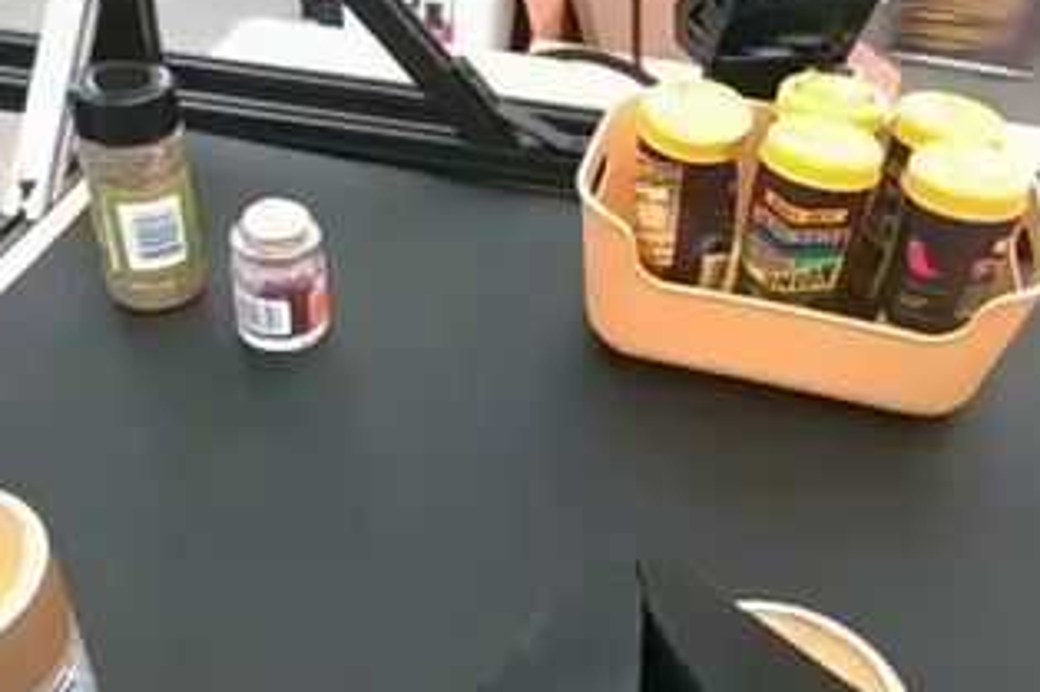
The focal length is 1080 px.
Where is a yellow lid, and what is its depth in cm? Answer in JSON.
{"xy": [819, 150], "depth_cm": 44.0}
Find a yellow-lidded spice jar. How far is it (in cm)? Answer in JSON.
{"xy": [697, 114], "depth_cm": 47.5}
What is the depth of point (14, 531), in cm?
25.2
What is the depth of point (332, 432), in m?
0.45
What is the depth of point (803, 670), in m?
0.08
